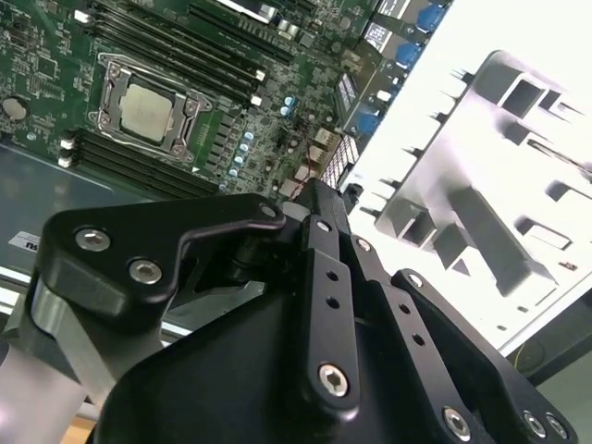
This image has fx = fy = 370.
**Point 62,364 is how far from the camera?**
3.2 inches

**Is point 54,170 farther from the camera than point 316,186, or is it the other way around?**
point 54,170

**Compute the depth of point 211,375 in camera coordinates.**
2.5 inches

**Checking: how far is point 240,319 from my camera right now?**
3.1 inches

